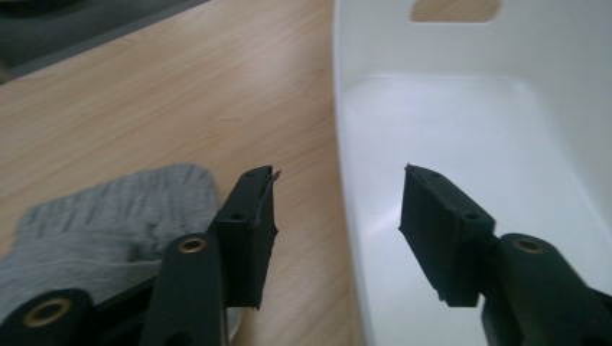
Prompt: Give me the depth of the spot at pixel x=533, y=182. I need it in mm. Roughly is fine.
Response: 237 mm

Prompt: I need the actual distance from the grey cloth at x=108, y=216 to the spot at pixel x=23, y=257, not the on-screen one. I need it in mm. Roughly is fine.
Response: 40 mm

Prompt: Find the depth of the grey cloth at x=108, y=216. I need it in mm. Roughly is fine.
Response: 166 mm

Prompt: Tell which is farther away: the spot at pixel x=544, y=16 or the spot at pixel x=23, y=257.
Response: the spot at pixel x=544, y=16

Prompt: Estimate how far from the lens the spot at pixel x=248, y=131 is. I need it in mm. Roughly is fine.
Response: 263 mm

